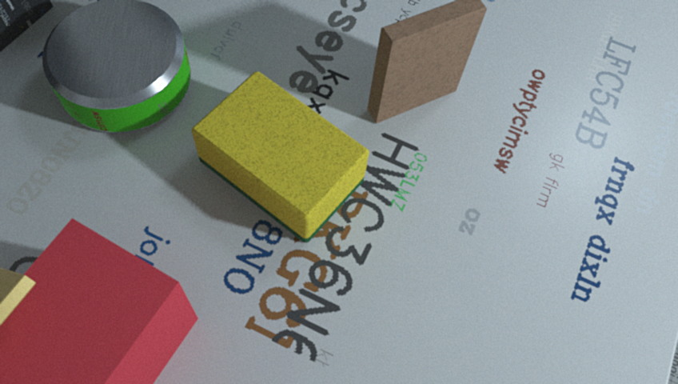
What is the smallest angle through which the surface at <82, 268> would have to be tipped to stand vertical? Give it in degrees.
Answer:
about 90°
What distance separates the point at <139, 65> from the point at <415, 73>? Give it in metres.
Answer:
about 0.166 m
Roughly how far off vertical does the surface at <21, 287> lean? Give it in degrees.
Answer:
about 50°
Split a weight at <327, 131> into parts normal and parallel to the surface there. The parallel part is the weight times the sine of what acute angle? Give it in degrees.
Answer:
about 0°
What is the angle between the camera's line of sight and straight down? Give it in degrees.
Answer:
about 27°
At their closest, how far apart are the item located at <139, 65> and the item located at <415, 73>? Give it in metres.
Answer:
about 0.117 m
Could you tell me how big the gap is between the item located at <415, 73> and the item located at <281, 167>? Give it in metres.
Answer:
about 0.037 m
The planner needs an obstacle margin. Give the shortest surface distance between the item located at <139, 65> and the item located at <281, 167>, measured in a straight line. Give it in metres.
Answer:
about 0.035 m
